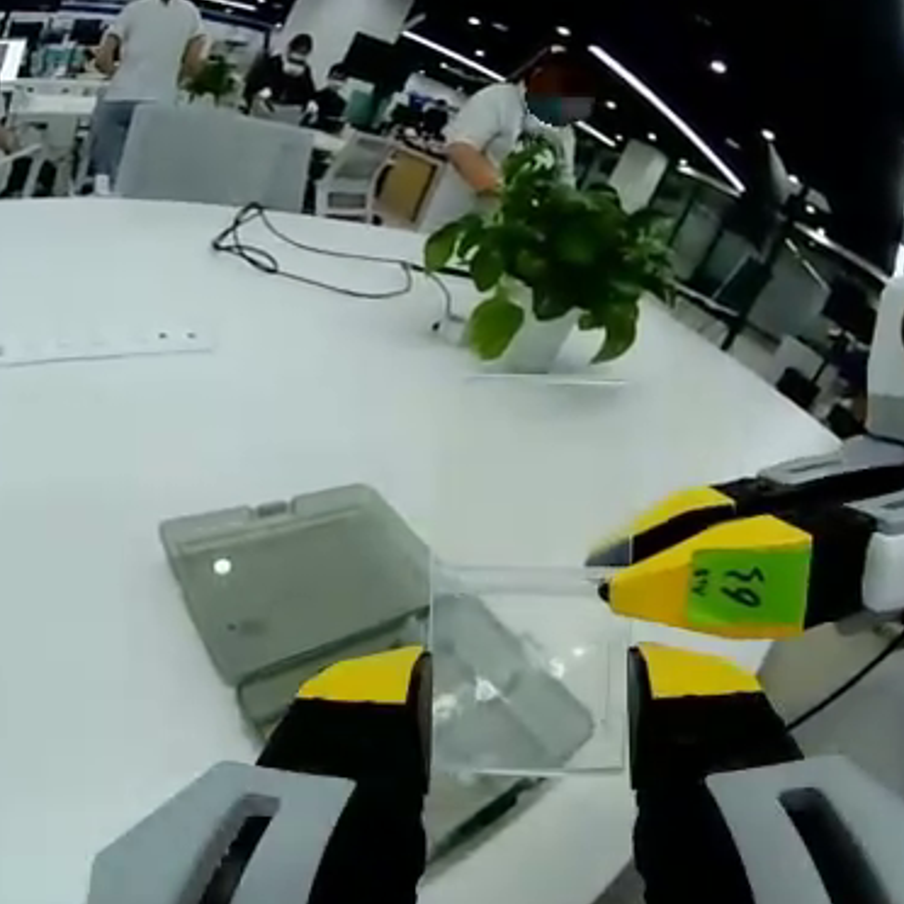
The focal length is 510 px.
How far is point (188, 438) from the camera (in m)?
0.351
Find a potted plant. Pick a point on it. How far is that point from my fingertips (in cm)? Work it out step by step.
Where the fingertips would meet: pixel (537, 664), depth ≈ 11.6 cm
Potted plant: pixel (557, 258), depth ≈ 63.3 cm
Ahead = object depth - fingertip depth = 63.3 - 11.6 = 51.7 cm
Right of the fingertips ≈ 4.0 cm
Down from the fingertips ≈ -27.1 cm
Distance = sqrt(ahead^2 + right^2 + down^2) = sqrt(51.7^2 + 4.0^2 + (-27.1)^2) = 58.5 cm
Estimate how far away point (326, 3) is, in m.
3.498
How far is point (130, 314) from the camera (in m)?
0.437
